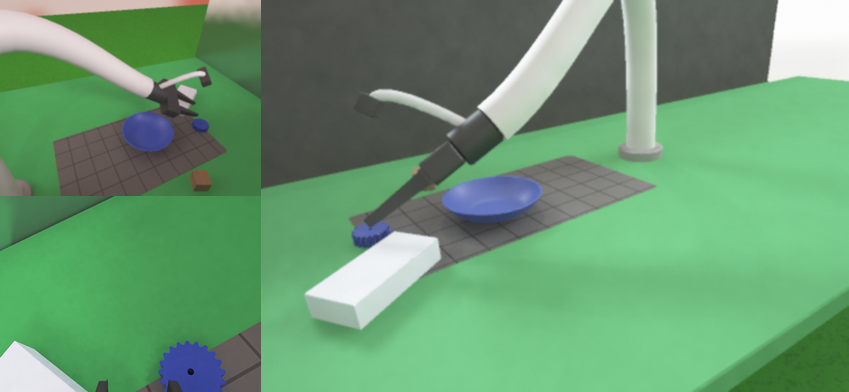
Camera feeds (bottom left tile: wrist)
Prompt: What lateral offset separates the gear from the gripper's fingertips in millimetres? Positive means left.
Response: -52

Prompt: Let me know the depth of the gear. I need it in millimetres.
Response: 144

